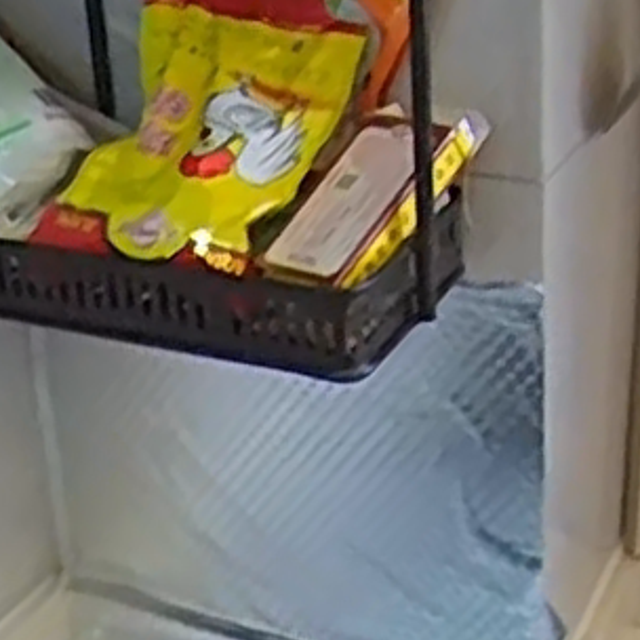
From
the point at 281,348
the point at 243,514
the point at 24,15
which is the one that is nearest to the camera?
the point at 281,348

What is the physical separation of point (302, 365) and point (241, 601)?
1.344 ft

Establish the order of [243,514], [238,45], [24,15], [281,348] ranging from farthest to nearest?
[243,514], [24,15], [238,45], [281,348]

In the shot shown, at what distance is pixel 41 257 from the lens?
2.519 feet

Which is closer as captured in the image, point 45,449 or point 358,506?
point 358,506

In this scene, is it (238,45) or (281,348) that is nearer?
(281,348)

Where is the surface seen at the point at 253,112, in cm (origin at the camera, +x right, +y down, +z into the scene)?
(-3.9, -12.2, 76.6)

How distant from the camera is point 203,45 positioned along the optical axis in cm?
80.9

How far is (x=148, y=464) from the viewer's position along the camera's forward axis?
106.6 cm

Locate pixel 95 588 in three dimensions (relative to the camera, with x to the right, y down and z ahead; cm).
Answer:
(-18.6, 22.1, 113.3)

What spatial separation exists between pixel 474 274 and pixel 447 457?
0.476 feet

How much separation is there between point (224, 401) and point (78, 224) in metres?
0.274

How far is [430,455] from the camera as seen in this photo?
36.17 inches

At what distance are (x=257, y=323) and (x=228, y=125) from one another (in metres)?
0.124

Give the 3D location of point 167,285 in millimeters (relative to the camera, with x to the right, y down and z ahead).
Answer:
(-85, -20, 736)

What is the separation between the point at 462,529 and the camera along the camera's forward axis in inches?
36.68

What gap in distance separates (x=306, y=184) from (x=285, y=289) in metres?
0.119

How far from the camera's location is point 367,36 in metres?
0.779

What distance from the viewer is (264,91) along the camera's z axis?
77.6 cm

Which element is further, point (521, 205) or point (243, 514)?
point (243, 514)

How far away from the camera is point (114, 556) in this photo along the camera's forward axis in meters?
1.120

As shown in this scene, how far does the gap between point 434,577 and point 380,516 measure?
58 millimetres

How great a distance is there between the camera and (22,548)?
1.132 meters
